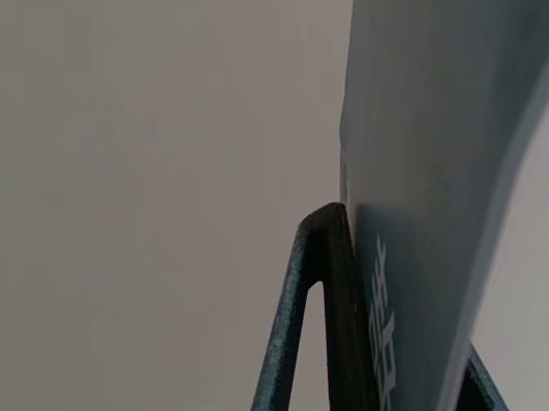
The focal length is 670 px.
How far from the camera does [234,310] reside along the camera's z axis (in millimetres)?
366

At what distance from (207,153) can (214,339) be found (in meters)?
0.114

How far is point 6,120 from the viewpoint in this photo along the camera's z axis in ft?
0.981

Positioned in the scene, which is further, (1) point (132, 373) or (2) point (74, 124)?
(1) point (132, 373)

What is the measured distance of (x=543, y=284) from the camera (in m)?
0.386

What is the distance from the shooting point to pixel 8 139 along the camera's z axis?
303 mm

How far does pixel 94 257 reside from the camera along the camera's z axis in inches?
13.37

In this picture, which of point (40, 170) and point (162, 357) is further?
point (162, 357)

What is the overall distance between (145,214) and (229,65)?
85 millimetres

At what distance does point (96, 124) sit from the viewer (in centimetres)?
30.5

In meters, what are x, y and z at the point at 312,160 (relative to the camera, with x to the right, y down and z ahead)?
(0.018, -0.021, 0.326)

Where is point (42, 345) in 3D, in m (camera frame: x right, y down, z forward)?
(-0.126, 0.076, 0.363)

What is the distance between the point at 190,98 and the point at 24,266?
0.122 m

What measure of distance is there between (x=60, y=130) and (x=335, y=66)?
125mm

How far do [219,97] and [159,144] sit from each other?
0.116ft

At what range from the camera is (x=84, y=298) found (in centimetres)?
35.1

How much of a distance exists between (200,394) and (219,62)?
0.659ft

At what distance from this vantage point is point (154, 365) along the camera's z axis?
1.242ft

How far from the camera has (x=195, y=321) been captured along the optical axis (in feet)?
1.205

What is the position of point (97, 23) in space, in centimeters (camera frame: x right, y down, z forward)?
(-7.2, -7.4, 28.4)
